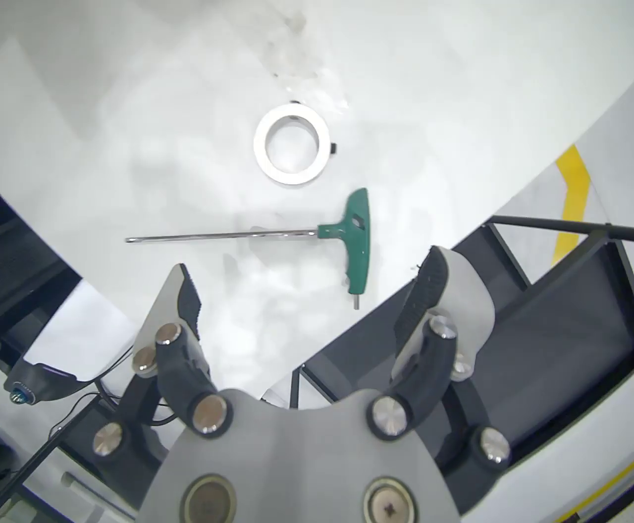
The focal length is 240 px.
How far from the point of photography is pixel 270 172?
0.509 ft

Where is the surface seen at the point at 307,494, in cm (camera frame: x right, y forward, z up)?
(0.0, 4.6, -5.0)

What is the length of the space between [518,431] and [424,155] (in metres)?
0.709

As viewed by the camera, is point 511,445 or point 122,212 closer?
point 122,212

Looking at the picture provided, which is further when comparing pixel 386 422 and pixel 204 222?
pixel 204 222

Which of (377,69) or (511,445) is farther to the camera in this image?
(511,445)

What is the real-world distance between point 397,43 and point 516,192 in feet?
0.448

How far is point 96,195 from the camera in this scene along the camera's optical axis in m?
0.175

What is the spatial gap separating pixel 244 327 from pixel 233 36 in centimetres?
21.3

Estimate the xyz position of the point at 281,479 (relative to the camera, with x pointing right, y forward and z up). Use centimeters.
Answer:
(-0.6, 4.7, -4.8)

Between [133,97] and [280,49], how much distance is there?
10.7 centimetres

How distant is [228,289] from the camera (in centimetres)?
19.3

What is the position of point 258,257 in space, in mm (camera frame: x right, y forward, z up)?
(-41, 186, -4)

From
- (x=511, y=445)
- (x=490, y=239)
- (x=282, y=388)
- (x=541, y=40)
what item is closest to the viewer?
(x=541, y=40)

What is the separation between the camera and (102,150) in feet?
0.546

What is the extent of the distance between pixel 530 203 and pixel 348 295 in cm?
94.4

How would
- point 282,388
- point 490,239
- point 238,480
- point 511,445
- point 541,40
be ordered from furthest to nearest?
1. point 282,388
2. point 490,239
3. point 511,445
4. point 541,40
5. point 238,480

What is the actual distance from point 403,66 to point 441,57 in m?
0.027

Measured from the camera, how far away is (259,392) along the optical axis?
0.219 m

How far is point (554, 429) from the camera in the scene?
0.477 meters

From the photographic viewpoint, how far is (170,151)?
6.56 inches

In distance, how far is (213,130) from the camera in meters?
0.163

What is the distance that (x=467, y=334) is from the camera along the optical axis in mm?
79
